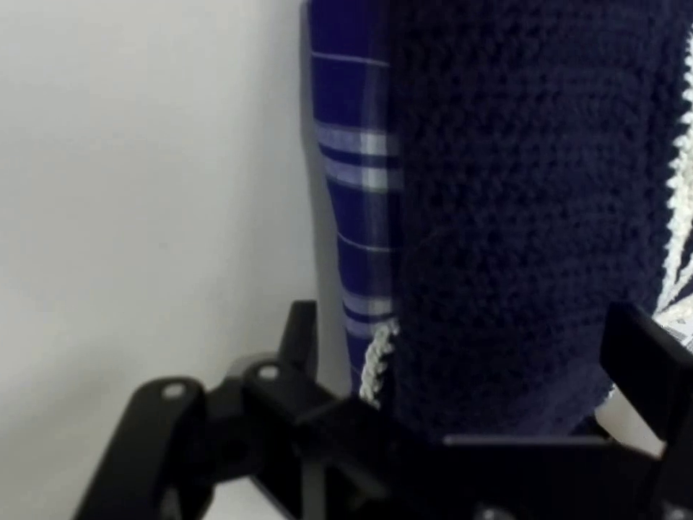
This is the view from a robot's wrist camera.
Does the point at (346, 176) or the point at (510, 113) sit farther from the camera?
point at (346, 176)
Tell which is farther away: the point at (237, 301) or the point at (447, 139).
point at (237, 301)
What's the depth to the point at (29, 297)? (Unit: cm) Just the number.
17.9
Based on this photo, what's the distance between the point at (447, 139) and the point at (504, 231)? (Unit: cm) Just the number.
3.6
